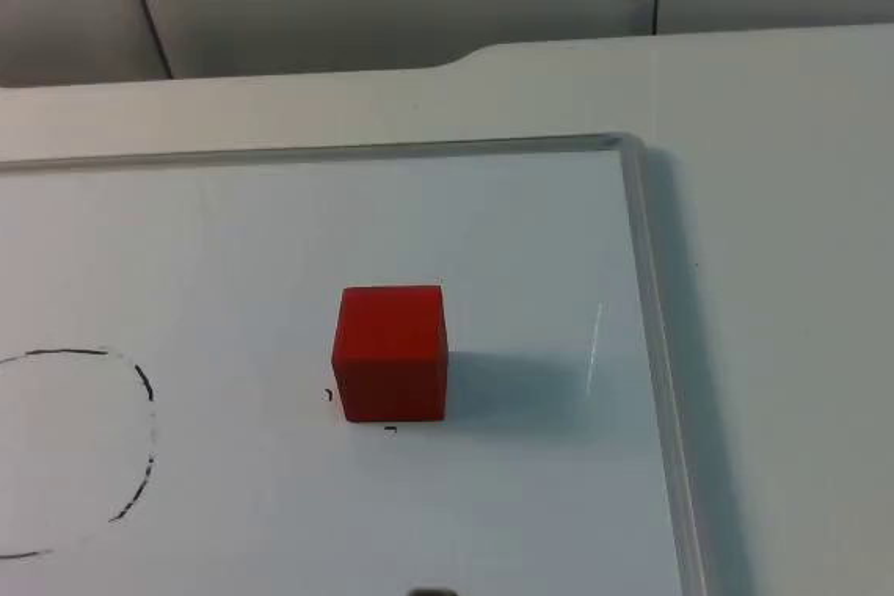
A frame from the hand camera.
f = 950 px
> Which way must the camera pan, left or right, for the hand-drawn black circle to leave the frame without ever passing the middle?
right
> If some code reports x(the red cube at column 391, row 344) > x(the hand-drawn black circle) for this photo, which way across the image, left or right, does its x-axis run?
right
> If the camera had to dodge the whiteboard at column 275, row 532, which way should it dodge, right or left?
right
